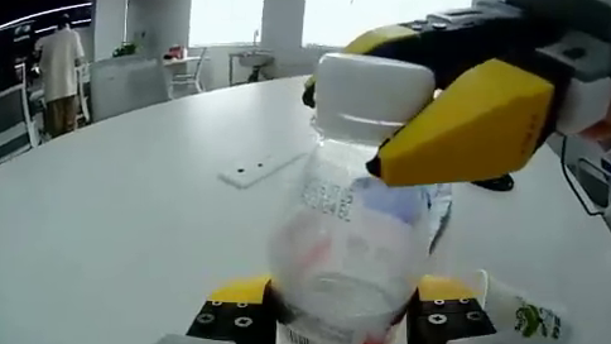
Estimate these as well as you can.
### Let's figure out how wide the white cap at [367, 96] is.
27 mm

